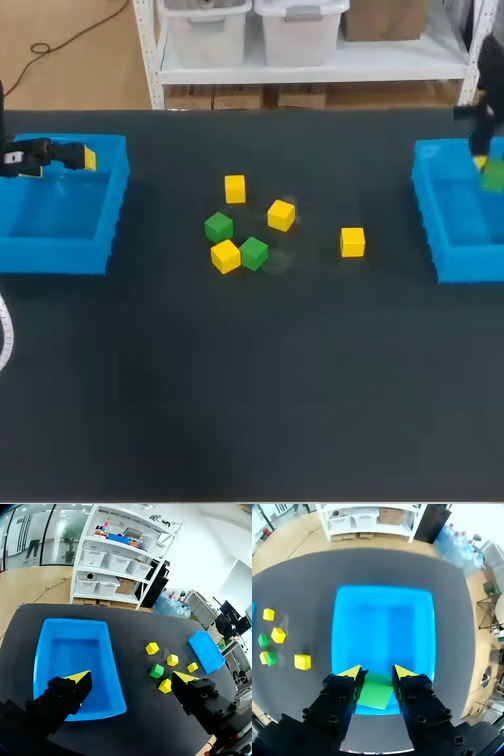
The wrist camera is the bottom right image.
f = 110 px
How far into the scene is the spot at [355, 568], counting from the camera (centimetres)?
25.4 cm

How far into the scene is the bin located at [384, 625], counting from the camera (centimetres)?
23.9 cm

How far into the scene is the spot at [400, 590], counting from the camera (centimetres)?
17.6 cm

How far into the scene is the spot at [287, 636], counting from the camera (centimetres)?
23.2 cm

